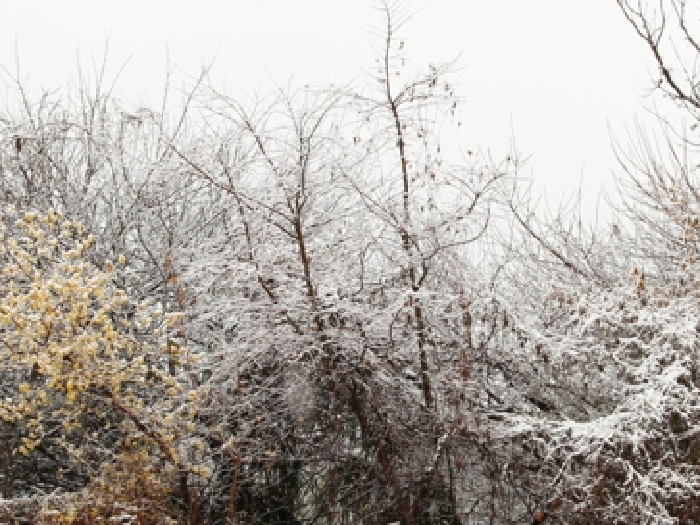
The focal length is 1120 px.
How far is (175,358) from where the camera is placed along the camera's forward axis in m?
8.86

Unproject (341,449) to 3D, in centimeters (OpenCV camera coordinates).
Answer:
(-6, 150, 908)

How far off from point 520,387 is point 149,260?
163 inches

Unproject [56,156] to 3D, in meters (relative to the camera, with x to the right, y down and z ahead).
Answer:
(-3.09, -1.12, 12.13)

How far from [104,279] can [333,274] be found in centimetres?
179

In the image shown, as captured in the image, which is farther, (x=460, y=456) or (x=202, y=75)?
(x=202, y=75)

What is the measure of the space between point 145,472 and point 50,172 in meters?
4.44

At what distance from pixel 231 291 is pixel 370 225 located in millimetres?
1373

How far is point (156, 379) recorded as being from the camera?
29.6ft

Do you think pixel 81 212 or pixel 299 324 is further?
pixel 81 212

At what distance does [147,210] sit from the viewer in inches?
458

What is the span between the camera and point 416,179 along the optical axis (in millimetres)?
8860

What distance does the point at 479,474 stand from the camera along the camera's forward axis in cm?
874

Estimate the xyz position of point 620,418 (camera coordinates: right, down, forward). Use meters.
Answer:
(1.82, 1.05, 7.39)

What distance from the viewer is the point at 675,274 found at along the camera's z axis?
29.9 ft

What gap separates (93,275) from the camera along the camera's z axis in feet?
28.8

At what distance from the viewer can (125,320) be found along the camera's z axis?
31.2 ft

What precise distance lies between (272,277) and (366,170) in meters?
1.23

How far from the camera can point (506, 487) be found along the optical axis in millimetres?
8596

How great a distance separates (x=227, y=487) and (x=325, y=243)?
7.28 feet

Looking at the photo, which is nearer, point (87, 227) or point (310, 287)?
point (310, 287)
